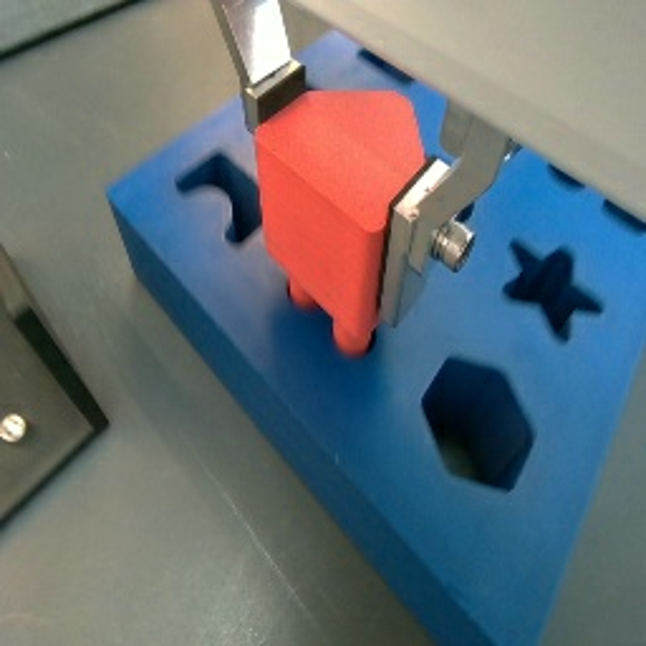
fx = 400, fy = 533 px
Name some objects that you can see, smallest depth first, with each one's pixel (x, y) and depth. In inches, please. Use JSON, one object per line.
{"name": "blue shape sorting board", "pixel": [463, 455], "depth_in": 7.5}
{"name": "black metal plate", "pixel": [39, 384], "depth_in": 7.6}

